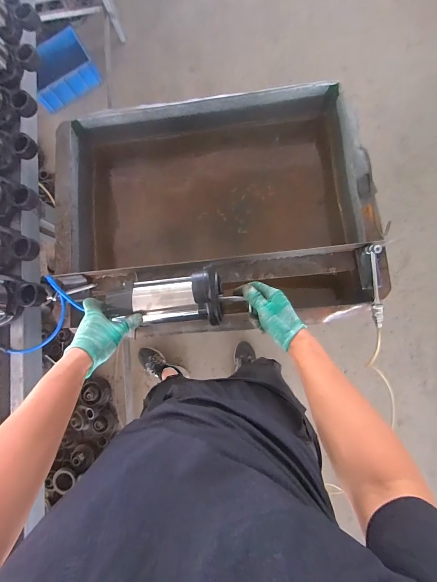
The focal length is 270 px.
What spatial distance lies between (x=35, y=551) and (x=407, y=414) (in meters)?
1.558

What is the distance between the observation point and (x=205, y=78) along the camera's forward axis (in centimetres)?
156.5

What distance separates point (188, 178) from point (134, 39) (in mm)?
1385

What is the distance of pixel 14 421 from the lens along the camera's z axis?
0.340 m

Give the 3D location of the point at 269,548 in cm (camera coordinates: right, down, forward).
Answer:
(3.6, 18.0, 18.8)

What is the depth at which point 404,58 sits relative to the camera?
136.8cm

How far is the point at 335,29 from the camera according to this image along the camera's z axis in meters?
1.500

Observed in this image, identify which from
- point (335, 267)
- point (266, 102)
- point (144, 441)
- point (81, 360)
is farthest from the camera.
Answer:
point (266, 102)

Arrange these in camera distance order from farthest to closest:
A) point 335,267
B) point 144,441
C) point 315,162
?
point 315,162, point 335,267, point 144,441

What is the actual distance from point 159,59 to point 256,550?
212.9 cm

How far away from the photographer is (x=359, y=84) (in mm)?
1472

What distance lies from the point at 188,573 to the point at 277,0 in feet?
7.416

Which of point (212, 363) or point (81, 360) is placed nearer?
point (81, 360)

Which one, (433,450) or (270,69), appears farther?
(270,69)

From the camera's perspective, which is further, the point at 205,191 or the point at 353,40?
the point at 353,40

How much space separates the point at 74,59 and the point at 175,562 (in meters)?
2.228

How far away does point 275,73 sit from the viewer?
1.496 m

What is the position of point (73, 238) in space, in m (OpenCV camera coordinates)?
(-0.362, -0.131, 0.670)

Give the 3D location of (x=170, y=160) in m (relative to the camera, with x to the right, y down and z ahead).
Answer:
(-0.150, -0.407, 0.841)

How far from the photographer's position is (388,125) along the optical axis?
4.682 feet

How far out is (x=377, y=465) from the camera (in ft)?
1.115

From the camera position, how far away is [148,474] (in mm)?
262

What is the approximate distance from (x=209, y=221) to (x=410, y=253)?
1.088 m
